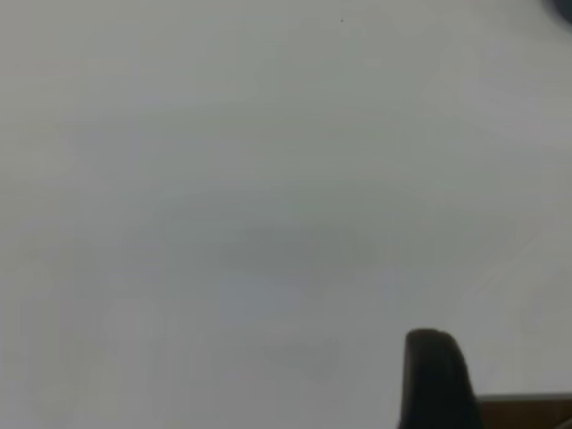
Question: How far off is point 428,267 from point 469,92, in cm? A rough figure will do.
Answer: I'd say 14 cm.

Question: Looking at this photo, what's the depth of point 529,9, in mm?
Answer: It's about 575 mm away.

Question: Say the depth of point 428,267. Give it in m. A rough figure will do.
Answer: About 0.49 m from the camera.

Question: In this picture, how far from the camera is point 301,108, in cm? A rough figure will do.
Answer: 54 cm from the camera.

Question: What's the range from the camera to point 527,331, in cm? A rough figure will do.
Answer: Approximately 47 cm.

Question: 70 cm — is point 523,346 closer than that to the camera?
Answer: yep

